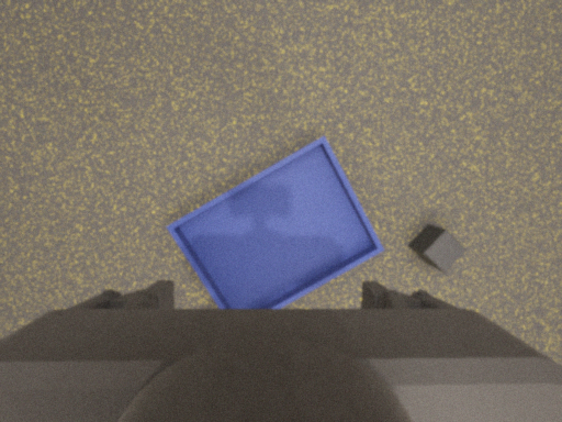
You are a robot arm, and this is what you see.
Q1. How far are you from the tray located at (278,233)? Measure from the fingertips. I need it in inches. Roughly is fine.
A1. 7

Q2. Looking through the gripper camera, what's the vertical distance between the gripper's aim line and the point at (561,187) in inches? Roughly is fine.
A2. up by 2

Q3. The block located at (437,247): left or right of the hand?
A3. right

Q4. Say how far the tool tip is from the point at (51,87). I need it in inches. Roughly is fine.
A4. 13

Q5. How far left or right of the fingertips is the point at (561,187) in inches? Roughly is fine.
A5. right by 14

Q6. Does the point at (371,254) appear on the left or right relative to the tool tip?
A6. right

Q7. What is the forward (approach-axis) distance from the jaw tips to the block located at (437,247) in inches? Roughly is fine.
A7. 5

